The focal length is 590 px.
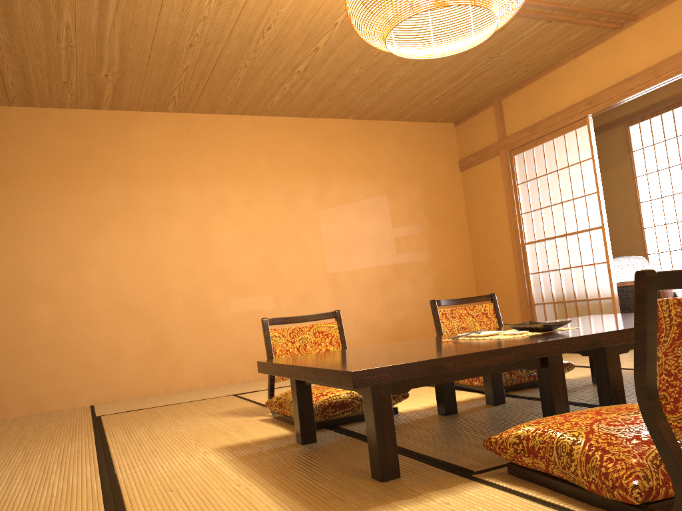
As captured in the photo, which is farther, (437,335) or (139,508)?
(437,335)

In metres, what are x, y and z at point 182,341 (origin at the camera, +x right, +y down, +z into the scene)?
(-1.39, 0.65, 5.16)

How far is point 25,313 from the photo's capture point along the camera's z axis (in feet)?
15.4

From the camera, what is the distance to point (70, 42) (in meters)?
3.91

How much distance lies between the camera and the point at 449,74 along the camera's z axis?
17.0ft

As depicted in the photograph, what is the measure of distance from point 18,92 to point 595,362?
14.9ft

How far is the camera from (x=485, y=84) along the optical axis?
5531 mm

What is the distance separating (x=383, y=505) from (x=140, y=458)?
1378 millimetres

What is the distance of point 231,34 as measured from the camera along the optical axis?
13.2 feet

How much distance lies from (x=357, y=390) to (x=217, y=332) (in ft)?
11.6

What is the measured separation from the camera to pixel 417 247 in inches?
246

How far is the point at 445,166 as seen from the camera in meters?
6.51

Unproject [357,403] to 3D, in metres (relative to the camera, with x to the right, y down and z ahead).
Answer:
(0.08, 0.65, 2.80)

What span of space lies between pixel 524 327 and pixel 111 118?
4123 mm

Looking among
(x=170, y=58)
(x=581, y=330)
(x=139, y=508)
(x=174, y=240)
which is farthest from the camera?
(x=174, y=240)

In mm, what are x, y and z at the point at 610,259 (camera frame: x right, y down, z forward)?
(2218, -67, 4862)

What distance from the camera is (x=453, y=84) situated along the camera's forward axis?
5.44 metres

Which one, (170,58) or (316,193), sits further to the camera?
(316,193)

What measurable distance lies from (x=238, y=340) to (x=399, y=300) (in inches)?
67.9

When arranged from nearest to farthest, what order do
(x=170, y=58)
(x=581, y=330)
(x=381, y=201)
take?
(x=581, y=330) < (x=170, y=58) < (x=381, y=201)

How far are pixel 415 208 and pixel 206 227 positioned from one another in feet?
7.33

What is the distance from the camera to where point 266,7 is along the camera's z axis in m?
3.75

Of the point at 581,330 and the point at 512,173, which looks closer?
the point at 581,330
